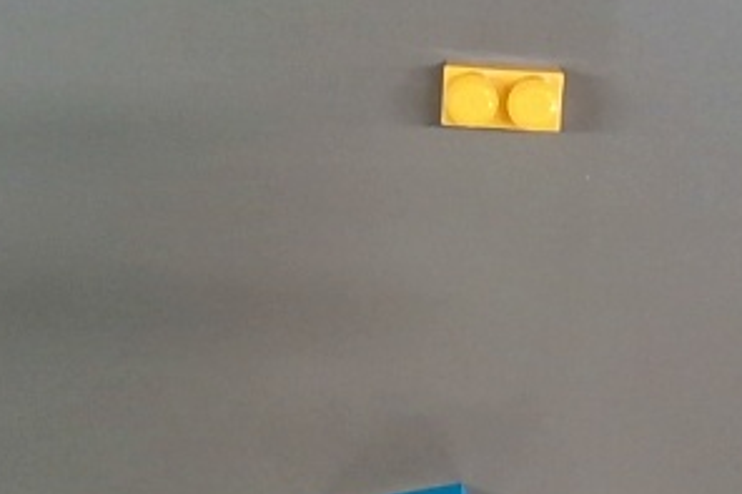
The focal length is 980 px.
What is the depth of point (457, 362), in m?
0.577
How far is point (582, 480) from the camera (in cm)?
60.0
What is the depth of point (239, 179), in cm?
54.5
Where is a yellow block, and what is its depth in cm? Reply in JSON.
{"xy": [502, 99], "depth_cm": 51.1}
